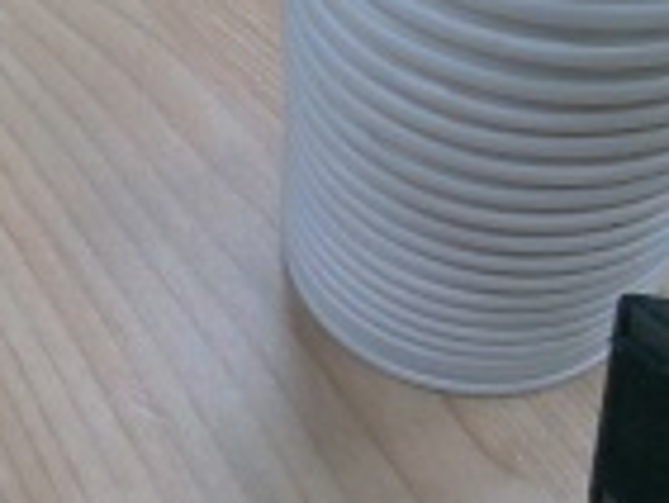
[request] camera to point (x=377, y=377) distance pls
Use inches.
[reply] Approximately 7.7 in.
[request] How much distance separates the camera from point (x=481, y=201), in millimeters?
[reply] Approximately 145 mm.
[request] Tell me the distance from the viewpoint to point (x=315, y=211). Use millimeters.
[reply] Approximately 174 mm.
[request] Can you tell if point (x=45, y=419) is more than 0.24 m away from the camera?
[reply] Nope.
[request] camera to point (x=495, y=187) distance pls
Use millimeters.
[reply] Approximately 142 mm.
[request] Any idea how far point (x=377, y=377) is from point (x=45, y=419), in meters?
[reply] Approximately 0.063 m.
